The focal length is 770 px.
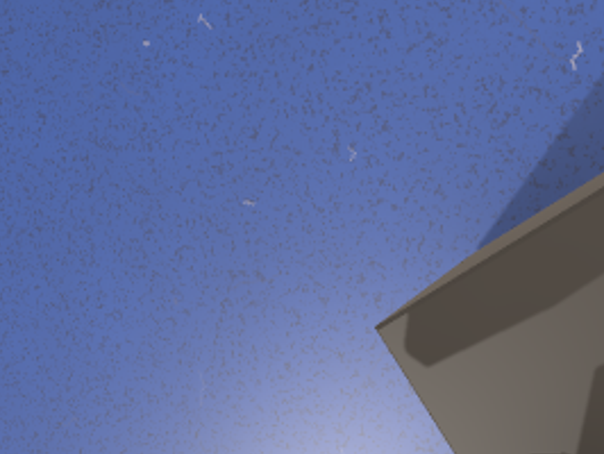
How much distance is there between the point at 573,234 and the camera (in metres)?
0.108

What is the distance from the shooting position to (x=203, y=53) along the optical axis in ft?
0.658

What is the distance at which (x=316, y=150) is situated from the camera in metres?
0.189

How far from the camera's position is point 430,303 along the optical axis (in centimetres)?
12.2

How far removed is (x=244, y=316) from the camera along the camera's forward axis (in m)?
0.211

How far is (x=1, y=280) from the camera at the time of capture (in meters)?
0.257

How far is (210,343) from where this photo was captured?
21.9 centimetres

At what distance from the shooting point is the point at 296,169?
0.634 ft
